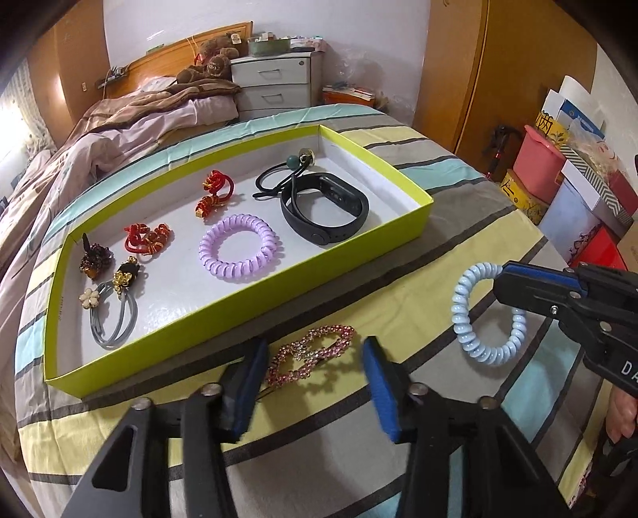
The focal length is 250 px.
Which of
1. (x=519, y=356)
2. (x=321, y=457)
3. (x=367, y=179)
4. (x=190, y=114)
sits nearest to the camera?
(x=321, y=457)

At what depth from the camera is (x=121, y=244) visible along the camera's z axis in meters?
0.17

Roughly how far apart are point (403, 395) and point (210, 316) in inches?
3.46

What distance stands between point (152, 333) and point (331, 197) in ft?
0.50

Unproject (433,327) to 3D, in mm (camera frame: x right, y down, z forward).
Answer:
(69, 29, 130)

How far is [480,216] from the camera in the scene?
18.7 centimetres

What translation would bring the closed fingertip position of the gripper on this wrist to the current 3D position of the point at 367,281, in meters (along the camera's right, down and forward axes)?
(0.032, -0.033, 0.017)

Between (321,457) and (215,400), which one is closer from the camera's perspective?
(215,400)

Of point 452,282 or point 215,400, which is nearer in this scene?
point 215,400

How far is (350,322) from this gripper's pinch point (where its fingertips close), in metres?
0.02

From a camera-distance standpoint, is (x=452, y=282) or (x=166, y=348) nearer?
(x=166, y=348)

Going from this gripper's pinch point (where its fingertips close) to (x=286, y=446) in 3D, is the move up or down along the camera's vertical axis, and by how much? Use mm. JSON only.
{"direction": "down", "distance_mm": 44}

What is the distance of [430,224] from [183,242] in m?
0.19

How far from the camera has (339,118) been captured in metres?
0.30

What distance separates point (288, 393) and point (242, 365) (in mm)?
33

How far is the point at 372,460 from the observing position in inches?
3.57

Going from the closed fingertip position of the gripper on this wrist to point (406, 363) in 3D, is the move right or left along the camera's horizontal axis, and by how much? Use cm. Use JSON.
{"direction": "right", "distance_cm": 4.8}

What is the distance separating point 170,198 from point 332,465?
235mm

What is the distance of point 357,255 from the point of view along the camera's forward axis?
137 millimetres

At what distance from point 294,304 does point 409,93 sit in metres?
1.68

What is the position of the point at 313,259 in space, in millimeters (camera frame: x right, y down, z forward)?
(-1, -9, 116)

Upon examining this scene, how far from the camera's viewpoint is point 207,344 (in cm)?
12.3

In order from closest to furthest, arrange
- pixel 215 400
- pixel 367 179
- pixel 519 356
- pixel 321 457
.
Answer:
pixel 215 400
pixel 321 457
pixel 519 356
pixel 367 179

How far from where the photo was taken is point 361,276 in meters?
0.15

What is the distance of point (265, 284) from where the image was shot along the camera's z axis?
4.33 inches

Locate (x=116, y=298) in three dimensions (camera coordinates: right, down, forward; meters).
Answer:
(-0.146, 0.014, 0.135)

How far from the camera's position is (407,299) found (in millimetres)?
141
